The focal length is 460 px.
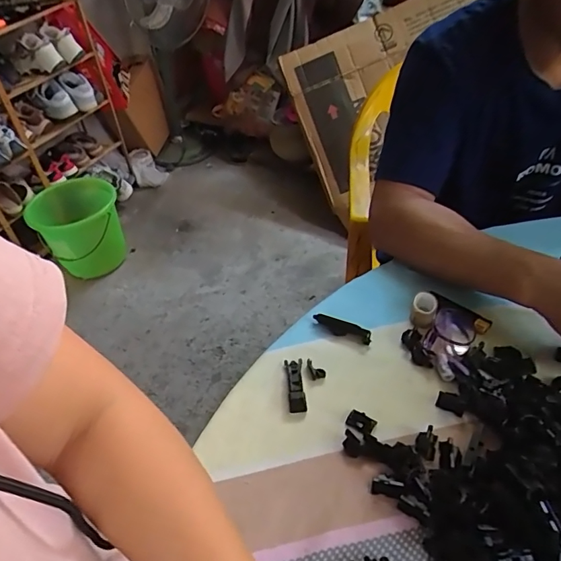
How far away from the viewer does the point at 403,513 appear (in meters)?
0.410

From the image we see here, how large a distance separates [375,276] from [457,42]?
0.364m

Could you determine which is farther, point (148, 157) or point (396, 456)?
point (148, 157)

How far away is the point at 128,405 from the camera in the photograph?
294 mm

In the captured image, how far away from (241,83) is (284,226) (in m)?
0.911

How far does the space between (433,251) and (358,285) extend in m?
0.111

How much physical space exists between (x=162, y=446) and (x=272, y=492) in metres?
0.180

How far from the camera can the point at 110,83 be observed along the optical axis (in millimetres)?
2178

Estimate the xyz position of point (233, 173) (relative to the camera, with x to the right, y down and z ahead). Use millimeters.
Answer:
(-259, -591, 2562)

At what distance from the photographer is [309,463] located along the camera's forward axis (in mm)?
451

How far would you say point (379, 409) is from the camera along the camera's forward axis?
481 millimetres

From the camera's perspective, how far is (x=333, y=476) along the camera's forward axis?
1.447 ft

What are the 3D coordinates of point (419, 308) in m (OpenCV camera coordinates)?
(0.167, 0.033, 0.554)

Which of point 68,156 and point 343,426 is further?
point 68,156

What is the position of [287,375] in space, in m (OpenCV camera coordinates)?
(0.008, 0.107, 0.521)

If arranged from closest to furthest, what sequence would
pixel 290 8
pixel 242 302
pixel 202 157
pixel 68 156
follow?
pixel 242 302 → pixel 68 156 → pixel 290 8 → pixel 202 157

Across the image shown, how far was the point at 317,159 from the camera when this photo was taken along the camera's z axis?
2157 millimetres

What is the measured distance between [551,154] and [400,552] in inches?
25.46

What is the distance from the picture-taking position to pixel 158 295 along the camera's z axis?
1.842 metres

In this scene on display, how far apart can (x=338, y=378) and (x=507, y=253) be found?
233 millimetres

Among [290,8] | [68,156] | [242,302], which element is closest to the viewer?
[242,302]

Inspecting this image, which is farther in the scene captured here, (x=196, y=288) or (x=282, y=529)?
(x=196, y=288)

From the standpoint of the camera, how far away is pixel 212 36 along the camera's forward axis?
260.6 cm
